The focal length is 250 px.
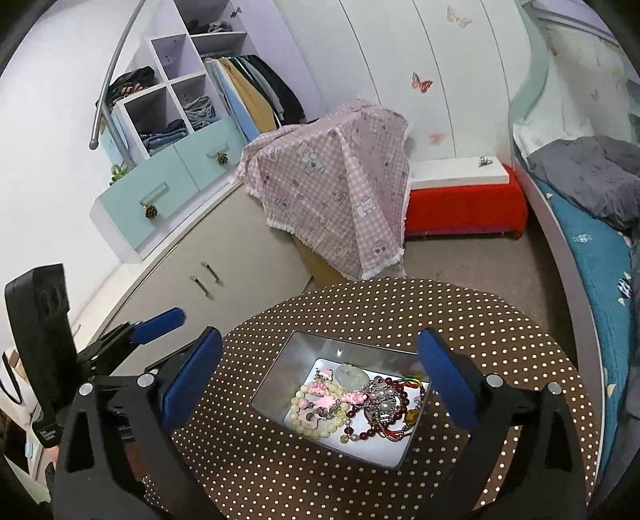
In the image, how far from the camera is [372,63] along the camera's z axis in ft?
3.406

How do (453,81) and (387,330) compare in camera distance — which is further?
(453,81)

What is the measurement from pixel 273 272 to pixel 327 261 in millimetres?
256

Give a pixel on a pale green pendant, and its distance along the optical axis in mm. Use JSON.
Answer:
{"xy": [352, 376], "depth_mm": 242}

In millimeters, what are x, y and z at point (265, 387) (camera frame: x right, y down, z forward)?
(-50, 119, 207)

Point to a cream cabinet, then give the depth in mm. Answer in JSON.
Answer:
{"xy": [224, 256], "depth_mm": 912}

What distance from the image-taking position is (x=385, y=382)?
8.71 inches

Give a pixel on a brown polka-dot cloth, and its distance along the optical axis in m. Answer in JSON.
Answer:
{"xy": [500, 340], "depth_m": 0.199}

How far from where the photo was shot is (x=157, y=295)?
0.669 meters

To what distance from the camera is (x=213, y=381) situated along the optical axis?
1.003 feet

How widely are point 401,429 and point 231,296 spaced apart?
0.866 meters

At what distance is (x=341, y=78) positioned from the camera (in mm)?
1164

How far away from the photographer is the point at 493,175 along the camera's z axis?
95.6 cm

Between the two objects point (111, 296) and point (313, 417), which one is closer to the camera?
point (313, 417)

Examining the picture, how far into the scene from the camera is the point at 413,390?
0.206 metres

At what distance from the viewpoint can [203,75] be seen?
2.747ft

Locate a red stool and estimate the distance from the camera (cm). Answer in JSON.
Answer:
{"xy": [464, 212], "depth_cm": 111.6}

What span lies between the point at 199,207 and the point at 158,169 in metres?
0.237

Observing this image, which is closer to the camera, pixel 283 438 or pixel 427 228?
pixel 283 438

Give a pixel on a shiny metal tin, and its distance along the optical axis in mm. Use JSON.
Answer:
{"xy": [280, 384], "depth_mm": 226}

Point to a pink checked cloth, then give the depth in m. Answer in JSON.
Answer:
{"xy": [340, 192], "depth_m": 0.897}

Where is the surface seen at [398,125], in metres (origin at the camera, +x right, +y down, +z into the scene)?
(0.416, -0.712, 1.109)

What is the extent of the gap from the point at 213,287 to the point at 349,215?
583 mm
